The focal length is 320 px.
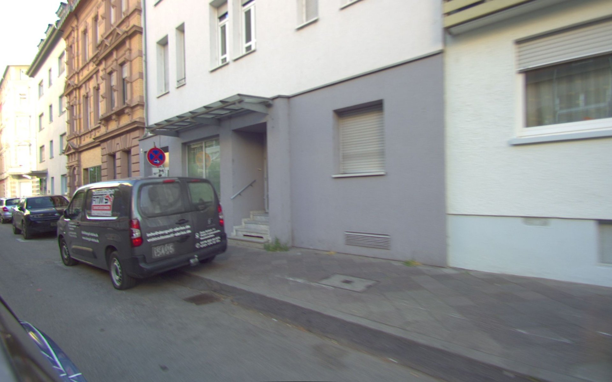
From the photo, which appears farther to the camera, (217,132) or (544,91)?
(217,132)

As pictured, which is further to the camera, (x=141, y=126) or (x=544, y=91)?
(x=141, y=126)

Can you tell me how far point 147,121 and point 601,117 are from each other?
13237mm

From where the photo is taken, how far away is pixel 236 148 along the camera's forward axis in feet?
27.9

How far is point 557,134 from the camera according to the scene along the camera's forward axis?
4.42 metres

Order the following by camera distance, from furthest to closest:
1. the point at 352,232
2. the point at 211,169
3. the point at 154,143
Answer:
the point at 154,143 → the point at 211,169 → the point at 352,232

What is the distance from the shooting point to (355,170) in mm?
6636

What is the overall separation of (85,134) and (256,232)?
15444 millimetres

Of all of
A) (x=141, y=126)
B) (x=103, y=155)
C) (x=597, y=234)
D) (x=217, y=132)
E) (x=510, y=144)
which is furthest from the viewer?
(x=103, y=155)

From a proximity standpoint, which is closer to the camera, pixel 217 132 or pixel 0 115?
pixel 217 132

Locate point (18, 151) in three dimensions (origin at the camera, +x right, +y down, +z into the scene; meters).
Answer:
(-34.18, -4.56, 38.50)

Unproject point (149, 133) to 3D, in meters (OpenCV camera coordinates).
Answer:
(-5.97, -2.17, 12.52)

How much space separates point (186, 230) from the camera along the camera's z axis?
5.28 metres

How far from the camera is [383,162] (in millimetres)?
6182

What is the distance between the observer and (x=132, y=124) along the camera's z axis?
1252 cm

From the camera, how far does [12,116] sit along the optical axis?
38.5 metres

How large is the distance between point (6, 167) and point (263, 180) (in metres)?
49.5

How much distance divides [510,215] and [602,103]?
6.22 ft

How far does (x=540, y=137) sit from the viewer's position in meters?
4.56

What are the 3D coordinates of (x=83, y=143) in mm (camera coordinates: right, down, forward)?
(-12897, -2691, 18829)

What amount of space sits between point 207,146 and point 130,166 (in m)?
6.69

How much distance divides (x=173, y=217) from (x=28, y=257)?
6.21m

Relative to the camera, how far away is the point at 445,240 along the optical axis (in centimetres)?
512
